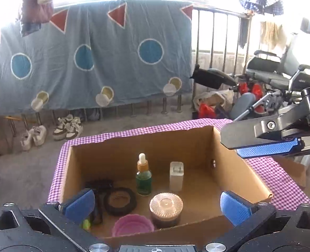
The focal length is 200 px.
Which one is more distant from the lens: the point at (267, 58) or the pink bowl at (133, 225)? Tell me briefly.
My answer is the point at (267, 58).
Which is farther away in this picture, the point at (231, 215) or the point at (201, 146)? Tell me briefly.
The point at (201, 146) is further away.
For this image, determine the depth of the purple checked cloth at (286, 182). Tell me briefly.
That's 0.394 m.
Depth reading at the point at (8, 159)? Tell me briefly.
Looks like 1.193 m.
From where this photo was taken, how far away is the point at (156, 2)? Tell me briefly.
Estimated at 1.301 m.
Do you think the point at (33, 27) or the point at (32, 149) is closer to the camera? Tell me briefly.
The point at (33, 27), it seems.
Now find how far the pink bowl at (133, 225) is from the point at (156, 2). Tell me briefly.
1.500 m or so.
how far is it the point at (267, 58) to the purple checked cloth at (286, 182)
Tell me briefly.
Around 1.358 m, point to point.
